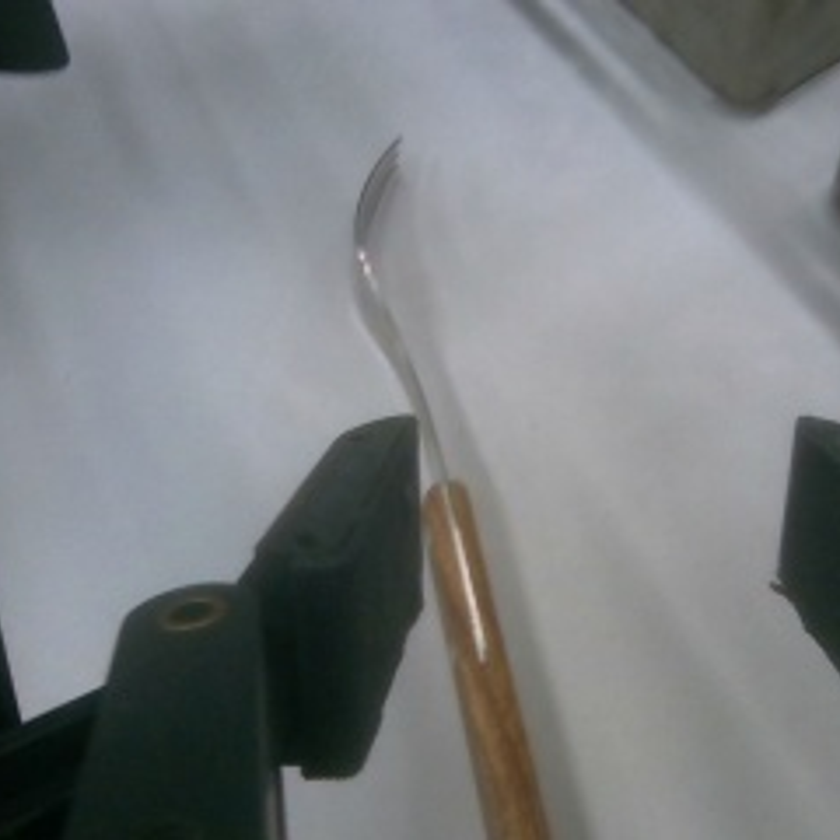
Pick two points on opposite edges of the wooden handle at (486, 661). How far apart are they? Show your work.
Actual size ≈ 1.2 cm
Edge pixels: (452, 669), (506, 658)
Apparent size = √((506 − 452)² + (669 − 658)²) = 55 px
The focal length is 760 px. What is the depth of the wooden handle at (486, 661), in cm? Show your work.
Depth = focal length × actual size / apparent size = 760 × 1.2 / 55 = 16.6 cm
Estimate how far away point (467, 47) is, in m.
0.237
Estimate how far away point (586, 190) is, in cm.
21.1
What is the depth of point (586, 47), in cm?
23.0
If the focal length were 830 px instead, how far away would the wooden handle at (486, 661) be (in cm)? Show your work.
Depth = focal length × actual size / apparent size = 830 × 1.2 / 55 = 18.1 cm
